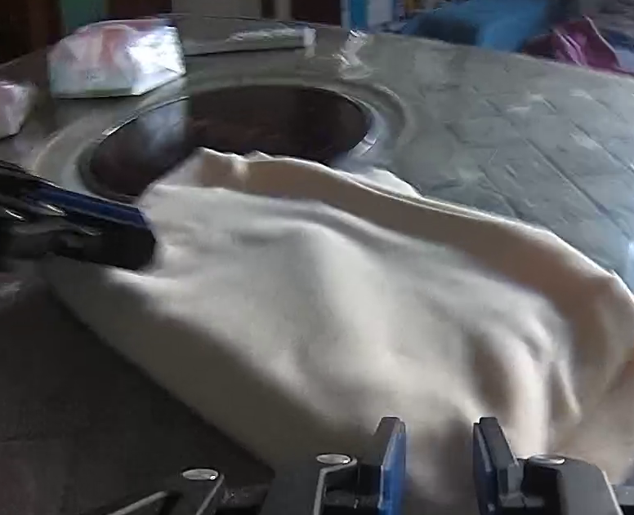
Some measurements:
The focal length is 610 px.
From the lens, the point at [342, 212] is about 0.300 metres away.
From the lens, the point at [103, 391] is about 0.237 metres away.
In this image, the depth of the point at [380, 254] is roughly 0.262 metres.
